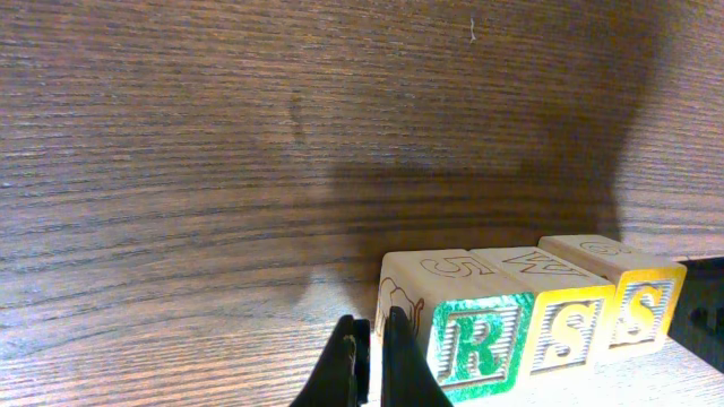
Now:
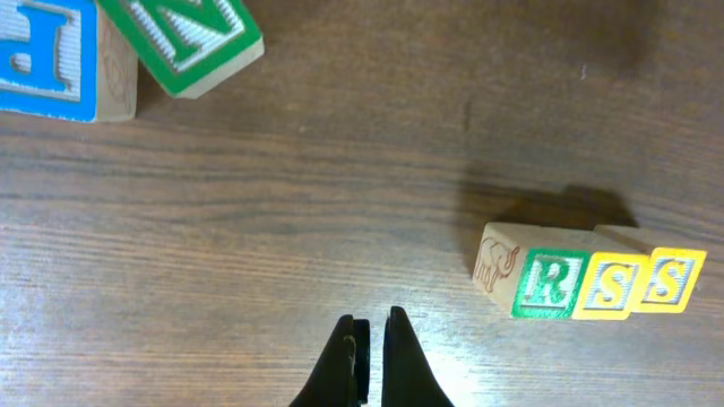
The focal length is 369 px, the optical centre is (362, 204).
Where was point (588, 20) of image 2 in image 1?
out of view
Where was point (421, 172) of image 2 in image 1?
[239, 219]
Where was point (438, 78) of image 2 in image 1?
[230, 67]
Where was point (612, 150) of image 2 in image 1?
[535, 137]
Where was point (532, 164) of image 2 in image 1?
[420, 176]
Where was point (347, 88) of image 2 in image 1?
[60, 105]
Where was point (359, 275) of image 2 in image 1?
[176, 389]
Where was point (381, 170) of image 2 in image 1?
[167, 228]
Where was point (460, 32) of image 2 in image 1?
out of view
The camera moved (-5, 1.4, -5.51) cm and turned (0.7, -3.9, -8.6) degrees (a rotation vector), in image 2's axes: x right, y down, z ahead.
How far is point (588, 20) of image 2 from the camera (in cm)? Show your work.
In image 1: out of view, so can't triangulate
Estimated depth ≈ 15.2 cm
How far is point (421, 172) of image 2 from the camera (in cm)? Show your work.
In image 1: (239, 219)
Lens distortion: small
With the camera's turn undone = (239, 219) rotated by (-0.7, 3.9, 8.6) degrees = (265, 207)
Parallax in x = 265 − 421 = -156 px
Pixels from centre = 265 − 362 = -97 px
Depth = (focal length × move right − pixels from centre × move ahead) / parallax = (369 × (-5) − (-97) × (-5.51)) / (-156) = (-1845 − 534.47) / (-156) = -2379.47 / (-156) = 15.3 cm
